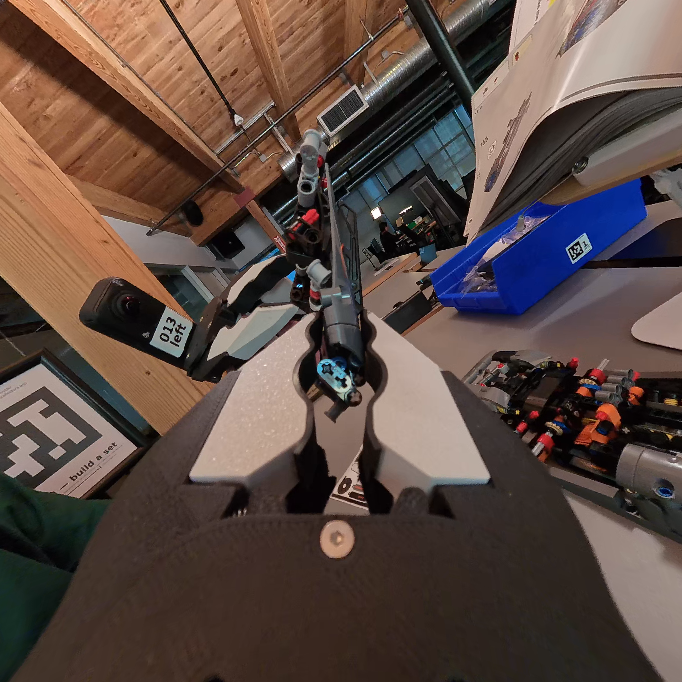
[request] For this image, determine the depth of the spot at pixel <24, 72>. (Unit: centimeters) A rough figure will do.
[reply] approx. 202 centimeters
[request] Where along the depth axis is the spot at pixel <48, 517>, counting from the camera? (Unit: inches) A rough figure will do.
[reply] approx. 11 inches
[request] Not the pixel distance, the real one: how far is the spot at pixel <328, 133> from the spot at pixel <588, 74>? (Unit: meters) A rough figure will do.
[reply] approx. 4.86 meters
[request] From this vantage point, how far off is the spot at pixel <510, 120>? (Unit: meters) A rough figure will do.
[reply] approx. 0.32 meters
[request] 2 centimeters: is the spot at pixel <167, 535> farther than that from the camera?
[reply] yes
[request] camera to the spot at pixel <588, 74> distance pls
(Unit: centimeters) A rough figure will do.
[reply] approx. 18 centimeters
